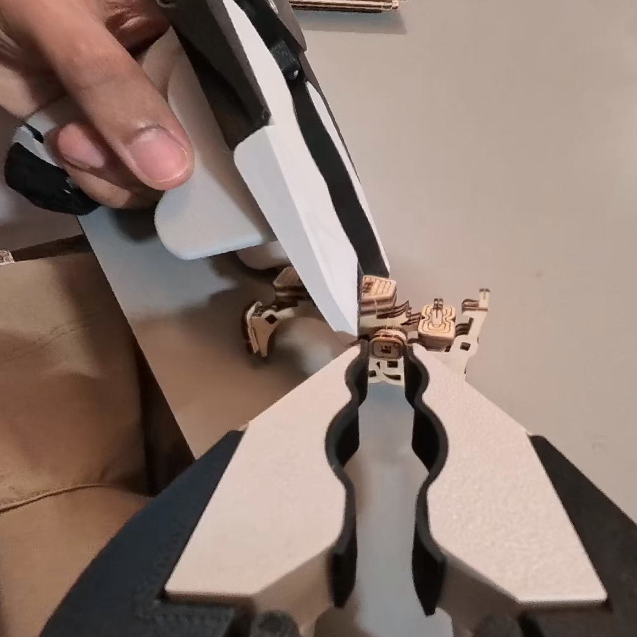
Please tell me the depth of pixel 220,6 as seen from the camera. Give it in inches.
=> 5.3 inches
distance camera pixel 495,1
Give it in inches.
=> 13.6 inches
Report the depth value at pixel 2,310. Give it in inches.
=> 11.5 inches
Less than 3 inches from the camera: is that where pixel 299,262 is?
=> no
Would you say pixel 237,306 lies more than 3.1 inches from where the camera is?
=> yes
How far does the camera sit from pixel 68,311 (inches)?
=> 11.4 inches
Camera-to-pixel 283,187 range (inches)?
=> 5.3 inches
